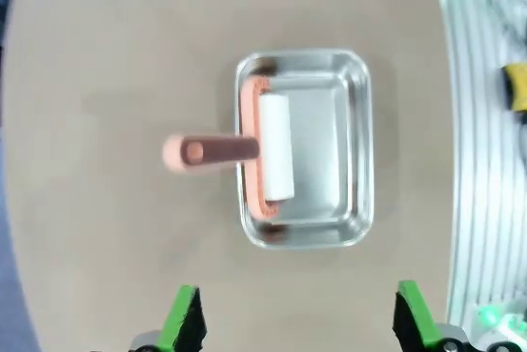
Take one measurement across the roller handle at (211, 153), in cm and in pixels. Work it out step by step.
True size ≈ 2.1 cm
Endpoints: (211, 135), (211, 165)
Size in pixels = 165 - 135 = 30 px
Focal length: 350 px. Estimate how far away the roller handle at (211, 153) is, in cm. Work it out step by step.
Distance = focal length · true size / size in pixels = 350 · 2.1 / 30 = 24.5 cm
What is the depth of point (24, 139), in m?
0.35
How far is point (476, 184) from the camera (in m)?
0.54
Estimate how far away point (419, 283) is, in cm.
39.9
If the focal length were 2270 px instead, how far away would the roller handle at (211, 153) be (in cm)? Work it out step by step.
Distance = focal length · true size / size in pixels = 2270 · 2.1 / 30 = 158.9 cm
